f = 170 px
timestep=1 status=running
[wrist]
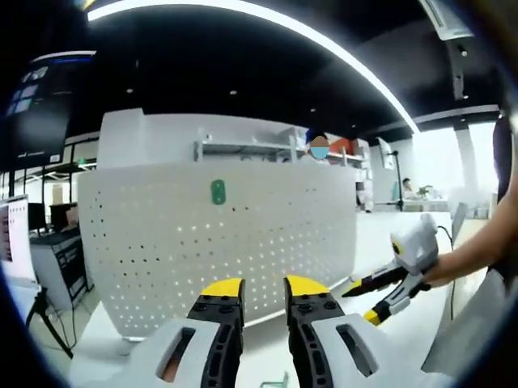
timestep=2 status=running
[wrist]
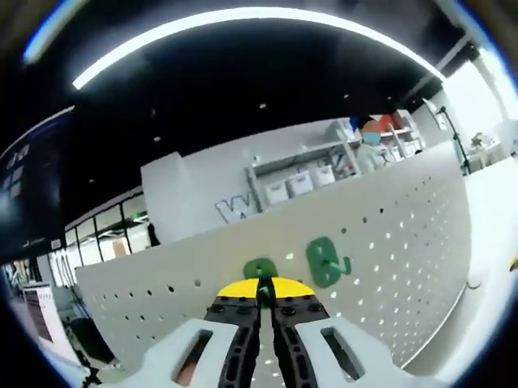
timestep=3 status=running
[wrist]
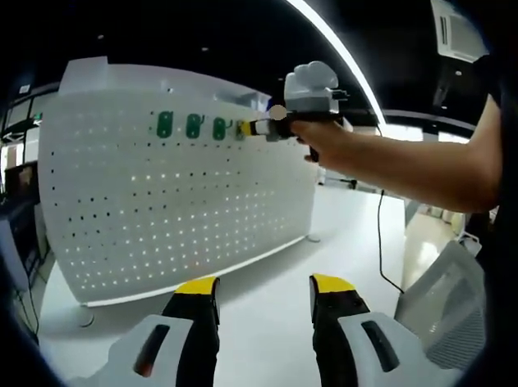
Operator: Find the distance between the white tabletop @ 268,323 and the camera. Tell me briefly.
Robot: The white tabletop @ 268,323 is at a depth of 23.6 centimeters.
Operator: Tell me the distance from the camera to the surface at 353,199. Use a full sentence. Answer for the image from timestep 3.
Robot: The range from the camera to the surface at 353,199 is 128.9 centimeters.
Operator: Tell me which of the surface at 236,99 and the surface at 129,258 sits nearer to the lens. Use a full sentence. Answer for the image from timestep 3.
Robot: Comparing the surface at 236,99 and the surface at 129,258, the smaller distance from the camera belongs to the surface at 129,258.
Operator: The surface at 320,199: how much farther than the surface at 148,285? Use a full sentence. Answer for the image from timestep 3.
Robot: Subtracting the depth of the surface at 148,285 from that of the surface at 320,199 gives 98.5 centimeters.
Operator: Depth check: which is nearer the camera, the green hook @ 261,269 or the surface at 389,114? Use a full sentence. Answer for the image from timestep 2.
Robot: When the green hook @ 261,269 and the surface at 389,114 are compared by distance to the camera, the closer is the green hook @ 261,269.
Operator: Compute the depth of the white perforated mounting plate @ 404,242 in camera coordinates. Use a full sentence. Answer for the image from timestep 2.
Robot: The distance between the lens and the white perforated mounting plate @ 404,242 is 13.5 centimeters.
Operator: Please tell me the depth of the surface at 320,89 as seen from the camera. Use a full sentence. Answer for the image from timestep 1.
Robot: The distance from the camera to the surface at 320,89 comes out to 234.9 centimeters.
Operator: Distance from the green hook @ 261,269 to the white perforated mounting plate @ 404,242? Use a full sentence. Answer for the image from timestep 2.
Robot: The straight-line distance between the white perforated mounting plate @ 404,242 and the green hook @ 261,269 is 15.8 centimeters.
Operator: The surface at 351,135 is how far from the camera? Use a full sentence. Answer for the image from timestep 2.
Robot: Relative to the camera, the surface at 351,135 sits at a depth of 244.4 centimeters.
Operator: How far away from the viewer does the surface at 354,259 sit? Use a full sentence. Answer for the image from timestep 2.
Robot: The distance from the camera to the surface at 354,259 is 12.8 centimeters.
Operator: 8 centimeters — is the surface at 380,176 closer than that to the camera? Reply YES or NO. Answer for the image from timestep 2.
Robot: NO
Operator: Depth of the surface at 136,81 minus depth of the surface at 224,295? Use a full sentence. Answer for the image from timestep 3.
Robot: The depth of the surface at 136,81 exceeds that of the surface at 224,295 by 144.1 centimeters.
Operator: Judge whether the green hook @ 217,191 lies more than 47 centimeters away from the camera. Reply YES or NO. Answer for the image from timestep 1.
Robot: NO
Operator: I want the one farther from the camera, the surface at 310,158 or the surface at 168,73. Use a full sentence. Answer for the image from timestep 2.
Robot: Of the surface at 310,158 and the surface at 168,73, the one sitting further away is the surface at 310,158.
